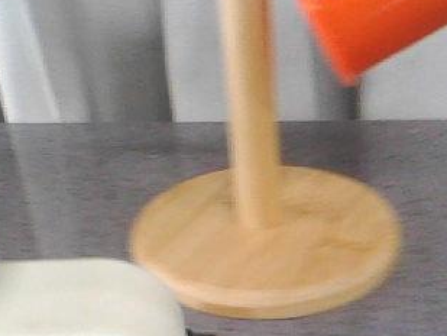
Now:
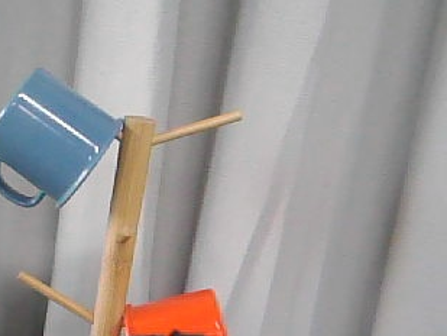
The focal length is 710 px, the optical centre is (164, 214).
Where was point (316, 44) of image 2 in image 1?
out of view
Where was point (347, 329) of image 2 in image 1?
out of view
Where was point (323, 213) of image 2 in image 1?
out of view
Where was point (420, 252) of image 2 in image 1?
out of view
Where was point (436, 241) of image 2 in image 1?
out of view
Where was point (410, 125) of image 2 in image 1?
out of view
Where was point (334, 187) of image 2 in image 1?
out of view
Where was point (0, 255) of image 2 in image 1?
out of view
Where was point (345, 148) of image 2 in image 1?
out of view
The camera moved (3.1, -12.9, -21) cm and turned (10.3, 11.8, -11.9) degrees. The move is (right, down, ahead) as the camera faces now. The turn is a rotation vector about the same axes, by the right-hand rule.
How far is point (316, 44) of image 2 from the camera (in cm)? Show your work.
Same point in image 1: out of view, so can't triangulate
Depth ≈ 58.4 cm
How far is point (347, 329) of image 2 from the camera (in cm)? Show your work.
Same point in image 1: out of view, so can't triangulate
Depth ≈ 68.2 cm
